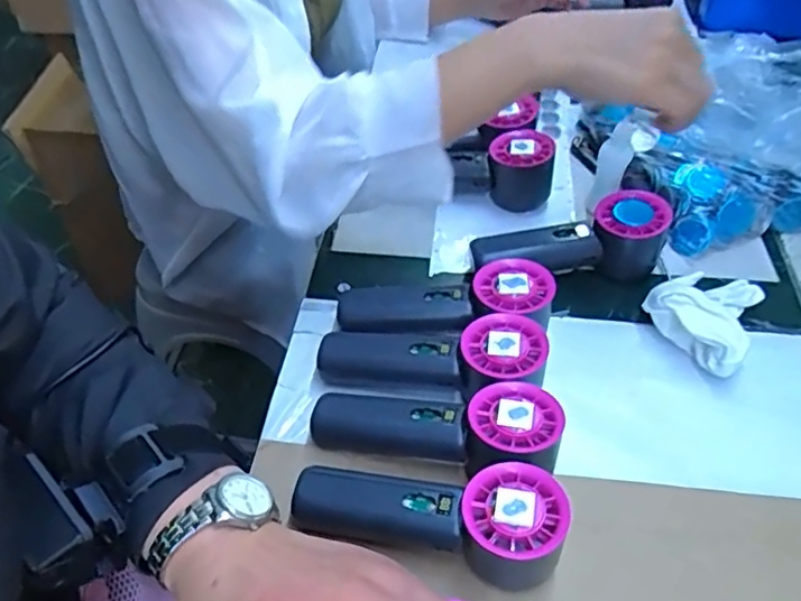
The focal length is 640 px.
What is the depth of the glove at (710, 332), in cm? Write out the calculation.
Endpoints: (641, 305), (749, 338)
Real span ≈ 8.6 cm
Span in the image = √((749 - 641)² + (338 - 305)²) = 113 px
Depth = focal length × real span / span in the image = 640 × 8.6 / 113 = 48.7 cm
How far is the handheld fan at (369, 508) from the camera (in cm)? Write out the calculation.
Endpoints: (303, 469), (563, 547)
Real span ≈ 15.9 cm
Span in the image = √((563 - 303)² + (547 - 469)²) = 271 px
Depth = focal length × real span / span in the image = 640 × 15.9 / 271 = 37.5 cm
